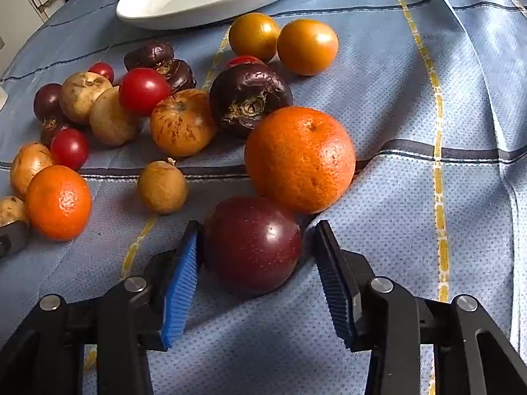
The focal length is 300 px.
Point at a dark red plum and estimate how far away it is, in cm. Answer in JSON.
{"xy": [254, 243], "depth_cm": 10.0}
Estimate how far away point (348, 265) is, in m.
0.087
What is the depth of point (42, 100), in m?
0.219
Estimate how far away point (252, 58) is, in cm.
17.7
